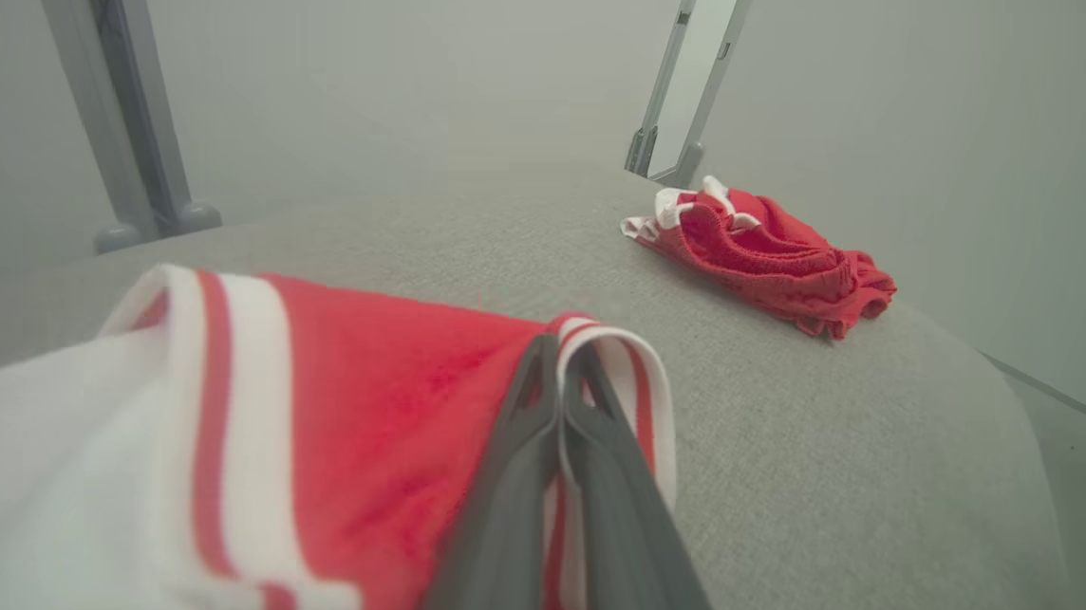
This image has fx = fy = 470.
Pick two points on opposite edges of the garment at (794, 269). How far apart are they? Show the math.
Actual size ~ 18.9 cm
Edge pixels: (656, 195), (878, 314)
Apparent size = sqrt((878 - 656)**2 + (314 - 195)**2) = 252 px
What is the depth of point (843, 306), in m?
0.289
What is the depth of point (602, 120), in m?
1.017
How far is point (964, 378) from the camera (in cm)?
31.9
